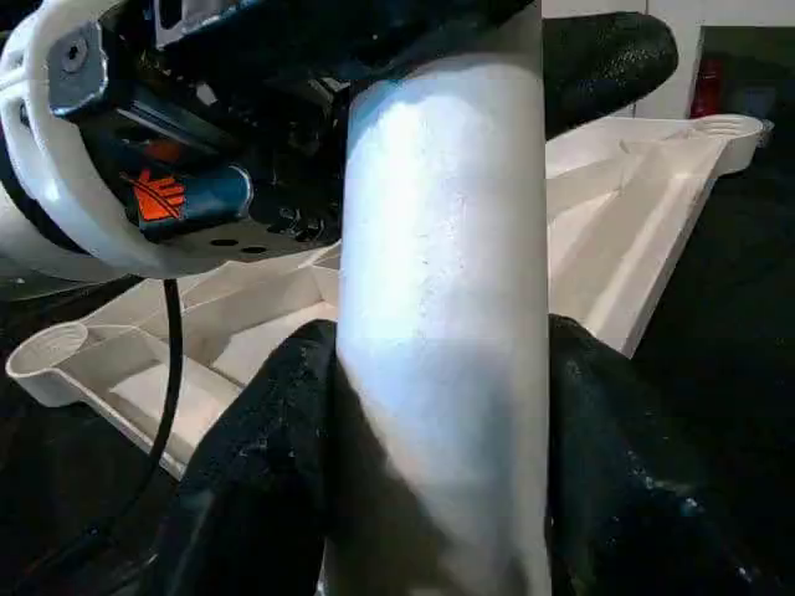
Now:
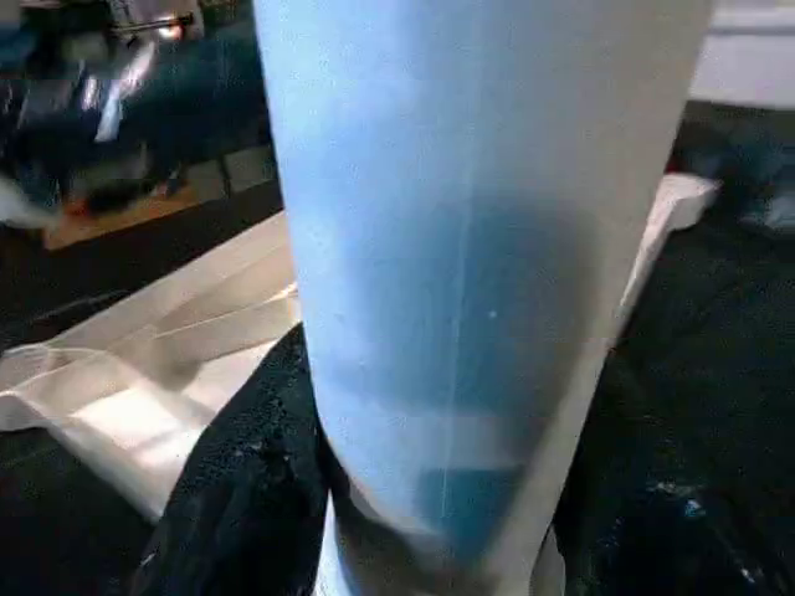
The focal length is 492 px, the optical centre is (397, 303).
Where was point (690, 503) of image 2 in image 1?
on the gripper
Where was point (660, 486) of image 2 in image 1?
on the gripper
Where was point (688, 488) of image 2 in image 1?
on the gripper
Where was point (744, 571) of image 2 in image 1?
on the gripper
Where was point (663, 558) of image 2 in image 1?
on the gripper
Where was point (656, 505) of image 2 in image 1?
on the gripper
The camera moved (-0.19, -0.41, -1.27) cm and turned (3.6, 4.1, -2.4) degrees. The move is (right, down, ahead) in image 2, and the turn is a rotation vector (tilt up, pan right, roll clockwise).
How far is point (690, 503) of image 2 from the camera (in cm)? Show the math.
Match in image 1: it moves with the camera, so can't triangulate
Depth by eye ≈ 6.1 cm
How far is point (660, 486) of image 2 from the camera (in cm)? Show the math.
Match in image 1: it moves with the camera, so can't triangulate
Depth by eye ≈ 6.4 cm
